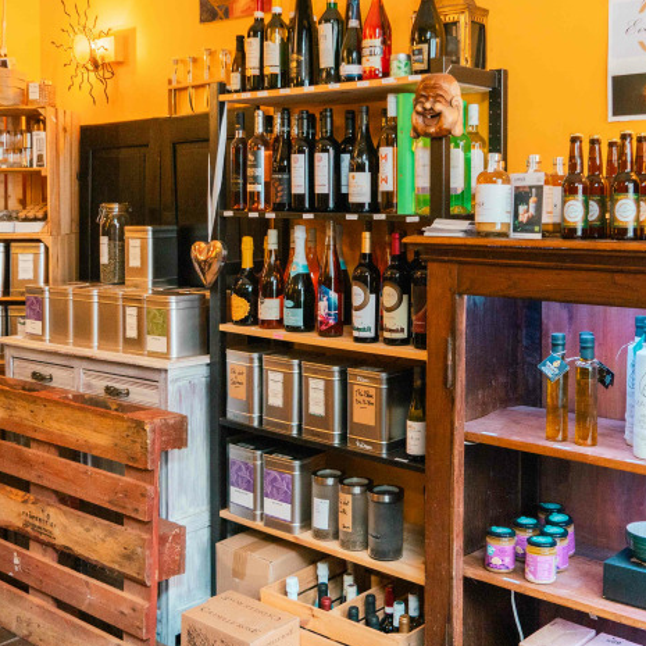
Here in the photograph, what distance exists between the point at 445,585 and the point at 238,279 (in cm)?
124

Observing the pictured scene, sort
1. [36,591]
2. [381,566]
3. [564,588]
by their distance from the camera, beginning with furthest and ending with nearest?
[36,591], [381,566], [564,588]

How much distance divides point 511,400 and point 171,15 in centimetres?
230

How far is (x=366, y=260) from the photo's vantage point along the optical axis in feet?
8.64

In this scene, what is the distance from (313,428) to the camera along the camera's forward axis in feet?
9.04

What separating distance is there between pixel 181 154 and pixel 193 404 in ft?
3.58

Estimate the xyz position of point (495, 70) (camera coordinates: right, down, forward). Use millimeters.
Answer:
(506, -743, 2572)

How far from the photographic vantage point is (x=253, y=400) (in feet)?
9.57

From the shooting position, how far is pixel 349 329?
2837 millimetres

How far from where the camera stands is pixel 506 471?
7.92 ft

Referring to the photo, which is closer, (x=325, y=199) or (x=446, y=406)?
(x=446, y=406)

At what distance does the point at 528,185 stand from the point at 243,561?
1567mm

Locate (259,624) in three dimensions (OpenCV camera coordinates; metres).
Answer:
(-0.18, 0.85, 2.52)

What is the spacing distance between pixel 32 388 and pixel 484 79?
1.91 meters

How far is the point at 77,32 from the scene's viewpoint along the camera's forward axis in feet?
13.9

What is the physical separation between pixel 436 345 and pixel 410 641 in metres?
0.81

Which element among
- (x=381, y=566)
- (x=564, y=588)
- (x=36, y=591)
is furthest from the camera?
(x=36, y=591)

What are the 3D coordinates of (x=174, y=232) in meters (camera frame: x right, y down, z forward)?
(-0.55, -0.34, 3.29)

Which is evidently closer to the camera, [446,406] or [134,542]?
[446,406]

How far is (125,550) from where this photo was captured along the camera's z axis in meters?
2.73

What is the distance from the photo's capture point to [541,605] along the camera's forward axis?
2.54 metres

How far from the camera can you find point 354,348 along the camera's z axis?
8.41 ft
